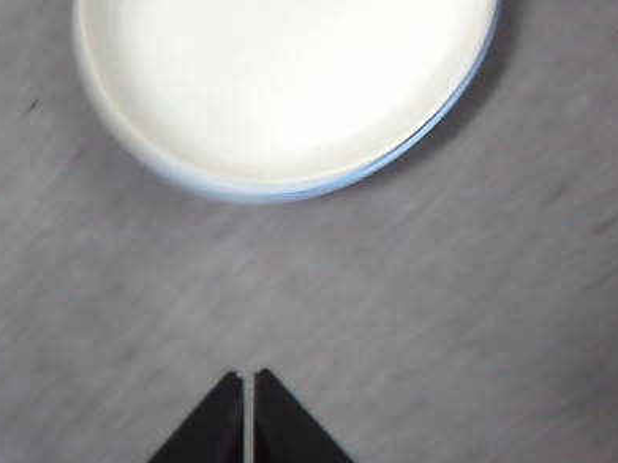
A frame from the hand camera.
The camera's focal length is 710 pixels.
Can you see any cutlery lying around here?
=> No, there is no cutlery in view.
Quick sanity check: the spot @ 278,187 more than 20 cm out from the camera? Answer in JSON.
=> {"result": true}
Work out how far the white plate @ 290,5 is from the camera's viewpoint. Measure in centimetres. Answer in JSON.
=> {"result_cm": 36.9}
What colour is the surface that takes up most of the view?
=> Grey.
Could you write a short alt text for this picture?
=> A robot gripper's dark fingertips point toward an empty, pale round dish on a plain surface.
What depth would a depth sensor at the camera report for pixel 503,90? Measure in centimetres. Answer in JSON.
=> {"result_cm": 34.7}
